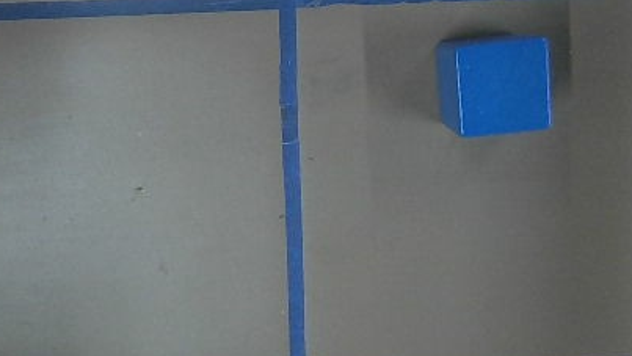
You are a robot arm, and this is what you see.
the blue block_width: 0.059 metres
